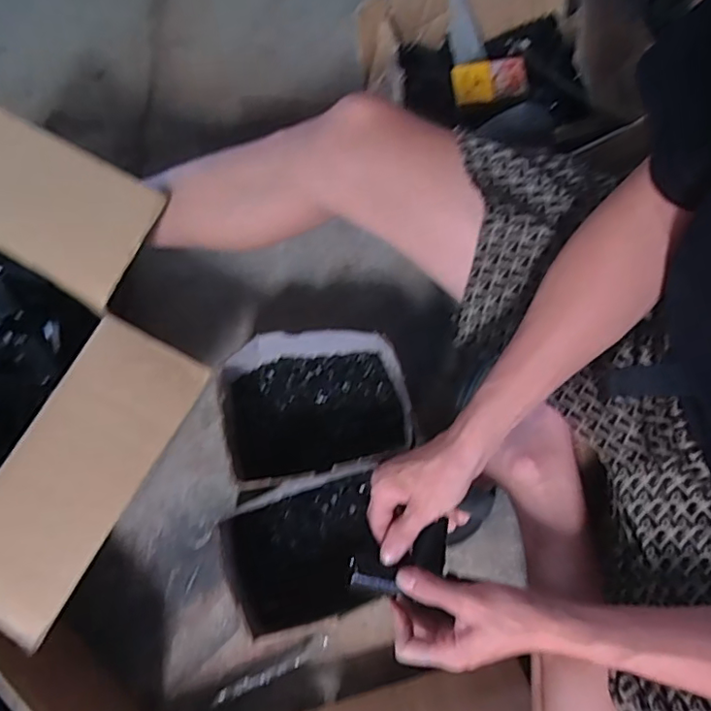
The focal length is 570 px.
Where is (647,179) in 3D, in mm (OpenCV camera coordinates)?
(209, -125, 411)

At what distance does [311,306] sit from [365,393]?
0.133 metres

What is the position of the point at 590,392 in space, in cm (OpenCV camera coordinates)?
(21.0, 3.3, 50.3)

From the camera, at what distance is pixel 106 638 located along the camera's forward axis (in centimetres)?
63.0

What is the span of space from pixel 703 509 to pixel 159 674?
58.7 centimetres

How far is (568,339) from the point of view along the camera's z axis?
0.449 m

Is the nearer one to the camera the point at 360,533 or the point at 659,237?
the point at 659,237

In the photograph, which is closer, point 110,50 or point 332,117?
point 332,117

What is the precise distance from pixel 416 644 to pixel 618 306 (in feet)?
1.043

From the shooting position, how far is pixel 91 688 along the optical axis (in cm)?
60.6

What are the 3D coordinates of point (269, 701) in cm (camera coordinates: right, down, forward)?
(-9.8, 39.2, 62.4)

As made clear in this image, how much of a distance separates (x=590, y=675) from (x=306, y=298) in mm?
520

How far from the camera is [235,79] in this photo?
89.8cm

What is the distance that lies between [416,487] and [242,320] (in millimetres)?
410

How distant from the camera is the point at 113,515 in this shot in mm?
551

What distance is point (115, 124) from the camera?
0.857 m

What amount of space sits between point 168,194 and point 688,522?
0.597 meters

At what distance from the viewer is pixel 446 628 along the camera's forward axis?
46.2cm

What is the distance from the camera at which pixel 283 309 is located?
73.4cm

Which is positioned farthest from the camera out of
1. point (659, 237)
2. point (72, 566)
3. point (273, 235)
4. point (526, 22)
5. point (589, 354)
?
point (526, 22)

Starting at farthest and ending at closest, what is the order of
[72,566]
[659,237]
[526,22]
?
1. [526,22]
2. [72,566]
3. [659,237]

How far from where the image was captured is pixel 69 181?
2.058ft

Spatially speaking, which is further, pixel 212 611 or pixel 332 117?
pixel 212 611
